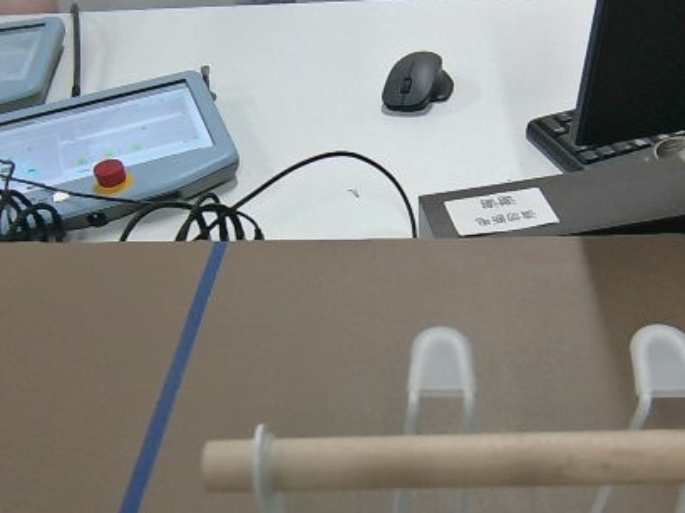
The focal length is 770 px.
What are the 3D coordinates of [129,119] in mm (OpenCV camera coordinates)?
(-230, -147, 861)

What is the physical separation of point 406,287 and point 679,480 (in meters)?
0.320

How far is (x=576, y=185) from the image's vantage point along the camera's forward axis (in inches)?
25.05

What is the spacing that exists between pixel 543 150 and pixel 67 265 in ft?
1.592

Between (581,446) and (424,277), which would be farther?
(424,277)

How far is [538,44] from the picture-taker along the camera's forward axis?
989 millimetres

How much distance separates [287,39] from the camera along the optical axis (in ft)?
3.490

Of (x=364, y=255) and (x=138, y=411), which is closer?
(x=138, y=411)

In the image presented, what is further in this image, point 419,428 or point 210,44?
point 210,44

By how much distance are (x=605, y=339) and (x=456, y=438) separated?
0.284 meters

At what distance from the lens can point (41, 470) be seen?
0.413m

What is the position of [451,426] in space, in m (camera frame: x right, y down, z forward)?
(0.059, 0.092, 0.410)

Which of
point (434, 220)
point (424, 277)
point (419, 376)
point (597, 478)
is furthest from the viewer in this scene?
point (434, 220)

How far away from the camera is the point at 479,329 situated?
1.529 feet

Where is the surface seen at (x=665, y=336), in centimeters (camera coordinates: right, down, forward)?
(10.0, 2.4, 23.5)

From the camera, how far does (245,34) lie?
1.084m

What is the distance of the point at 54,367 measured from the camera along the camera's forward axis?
1.550ft

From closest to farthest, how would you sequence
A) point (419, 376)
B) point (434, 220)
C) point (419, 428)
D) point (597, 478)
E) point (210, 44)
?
point (597, 478), point (419, 376), point (419, 428), point (434, 220), point (210, 44)

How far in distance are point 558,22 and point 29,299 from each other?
78.2cm

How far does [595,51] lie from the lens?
1.663 feet

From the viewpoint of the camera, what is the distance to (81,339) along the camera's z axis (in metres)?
0.490

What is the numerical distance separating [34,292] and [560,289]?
349mm
